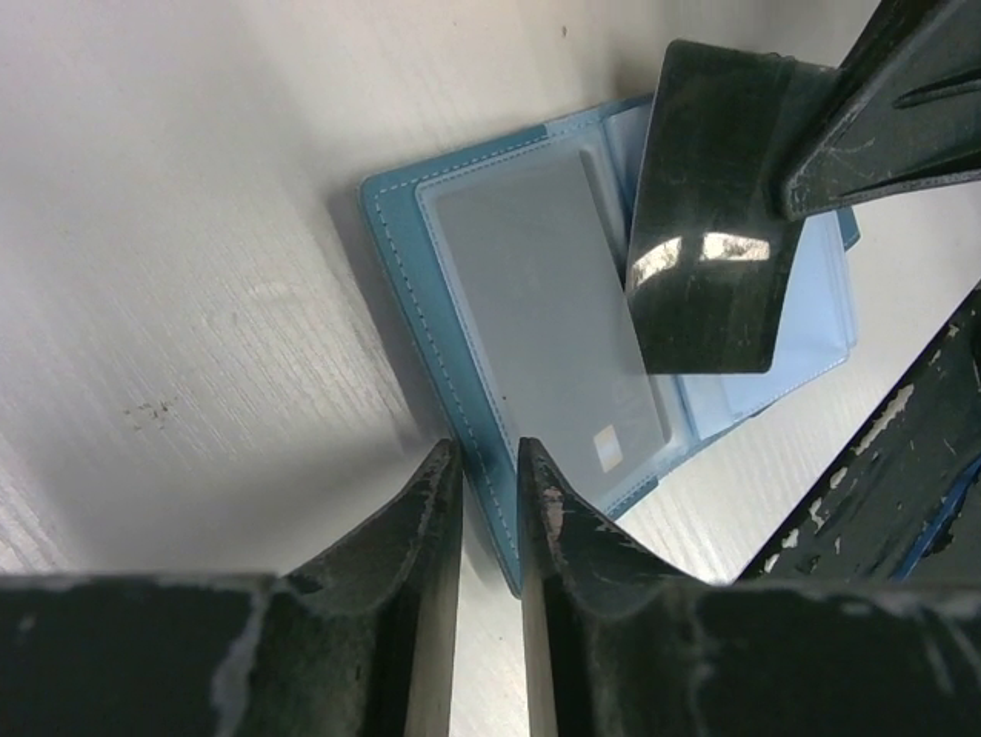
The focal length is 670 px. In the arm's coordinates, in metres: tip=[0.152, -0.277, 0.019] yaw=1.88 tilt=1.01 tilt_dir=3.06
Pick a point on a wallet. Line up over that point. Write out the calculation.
Wallet: pixel (498, 219)
Spot straight below the gripper: (487, 454)
Offset right in the image: about 0.003 m
Offset up in the image: about 0.053 m
Image right, in the arm's axes = (cos(yaw), sin(yaw)) = (cos(1.88), sin(1.88)) = (-0.304, 0.953)
Image up, in the arm's axes = (-sin(yaw), cos(yaw)) = (-0.953, -0.304)
Move = offset right * image right + offset up * image up = 0.003 * (-0.304, 0.953) + 0.053 * (-0.953, -0.304) = (-0.051, -0.013) m
New position = tip + move = (0.152, -0.277) + (-0.051, -0.013) = (0.101, -0.290) m
Distance to move = sqrt((-0.051)^2 + (-0.013)^2) = 0.053 m
Already lined up (within 0.02 m)? 0.053 >= 0.02, so no
